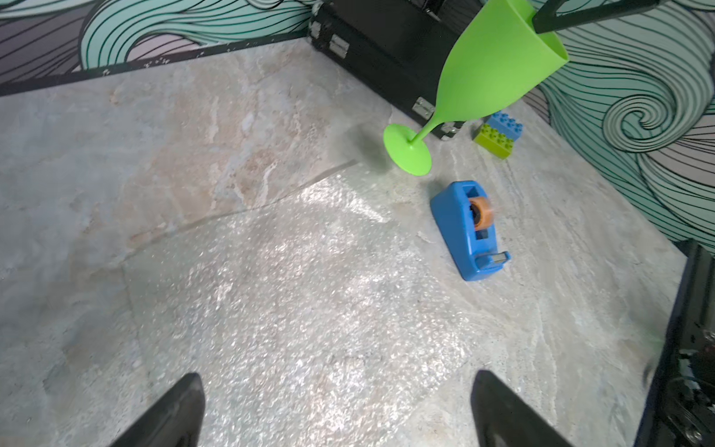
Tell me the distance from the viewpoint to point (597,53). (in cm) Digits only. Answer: 59.3
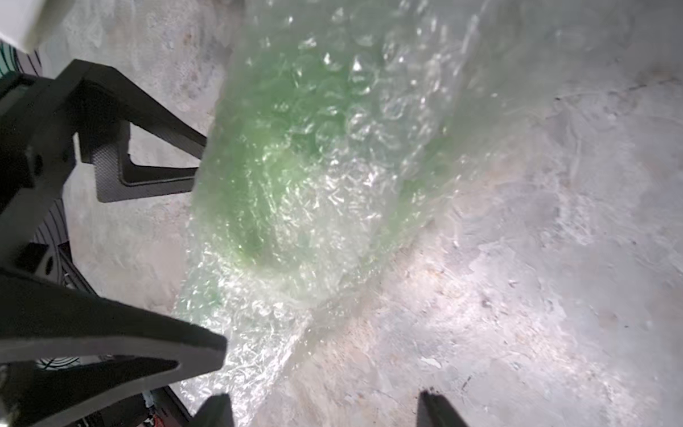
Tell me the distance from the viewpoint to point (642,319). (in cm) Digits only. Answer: 14.7
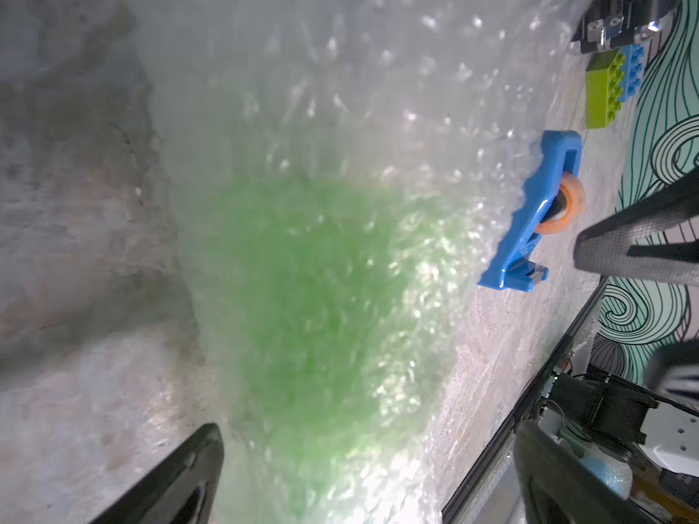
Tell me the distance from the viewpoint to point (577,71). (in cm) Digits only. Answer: 26.9
